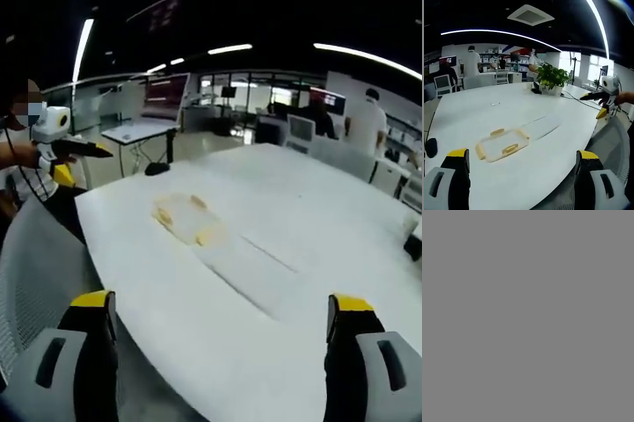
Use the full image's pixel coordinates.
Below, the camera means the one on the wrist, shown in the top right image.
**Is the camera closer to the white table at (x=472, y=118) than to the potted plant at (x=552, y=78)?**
Yes

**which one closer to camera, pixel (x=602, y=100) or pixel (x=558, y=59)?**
Pixel (x=602, y=100)

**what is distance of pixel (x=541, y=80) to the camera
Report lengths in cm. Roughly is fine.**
96 cm

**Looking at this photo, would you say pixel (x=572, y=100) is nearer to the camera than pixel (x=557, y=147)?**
No

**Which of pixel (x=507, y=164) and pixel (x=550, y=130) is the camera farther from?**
Pixel (x=550, y=130)

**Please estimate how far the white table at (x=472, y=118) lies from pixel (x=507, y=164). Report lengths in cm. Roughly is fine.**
33 cm

